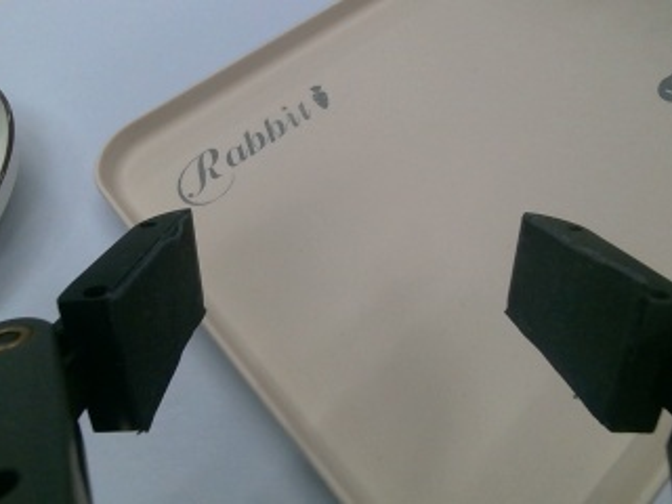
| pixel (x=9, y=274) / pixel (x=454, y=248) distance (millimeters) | 207 |
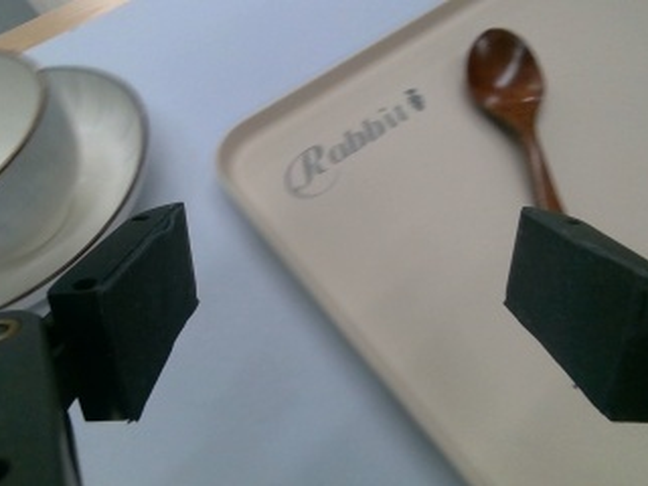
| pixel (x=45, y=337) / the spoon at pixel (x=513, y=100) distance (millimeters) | 243 |
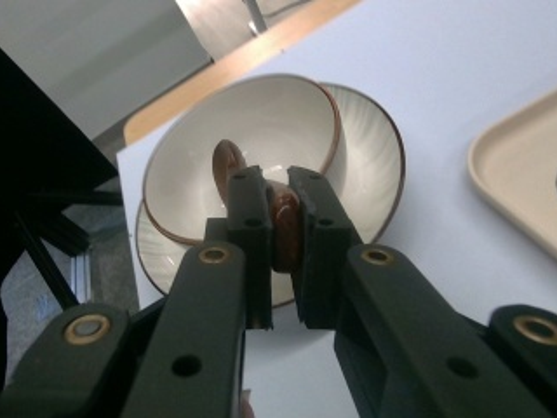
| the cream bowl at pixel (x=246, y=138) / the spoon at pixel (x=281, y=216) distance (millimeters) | 154 |
